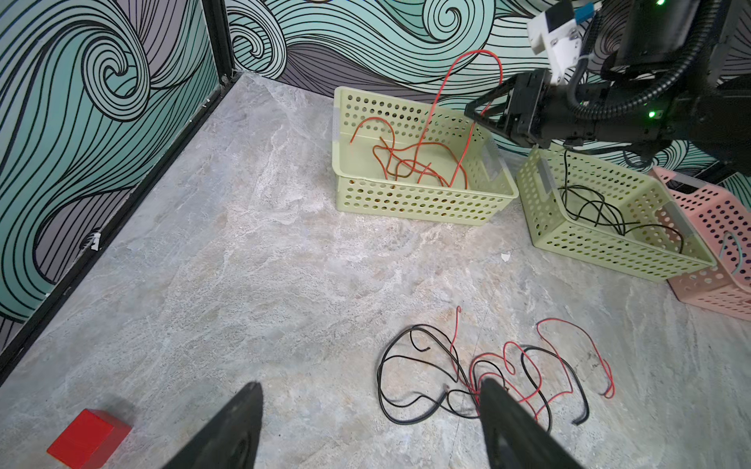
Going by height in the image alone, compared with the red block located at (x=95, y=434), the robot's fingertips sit higher.
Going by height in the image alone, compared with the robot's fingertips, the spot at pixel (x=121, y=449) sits lower.
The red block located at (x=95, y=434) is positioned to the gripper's left.
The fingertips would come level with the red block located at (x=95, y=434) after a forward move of 6.4 cm.
